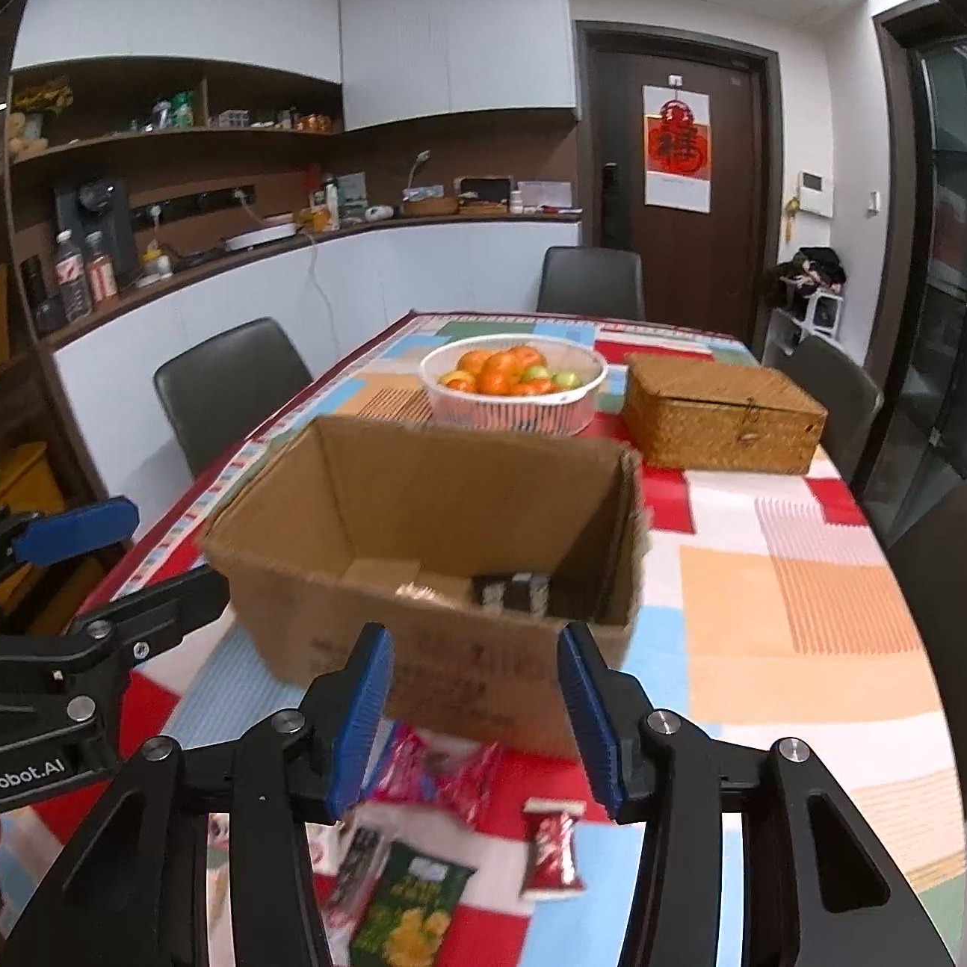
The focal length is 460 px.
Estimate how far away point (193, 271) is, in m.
0.959
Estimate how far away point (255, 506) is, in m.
0.272
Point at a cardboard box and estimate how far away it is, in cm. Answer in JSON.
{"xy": [439, 542], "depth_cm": 36.5}
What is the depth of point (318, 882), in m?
0.197
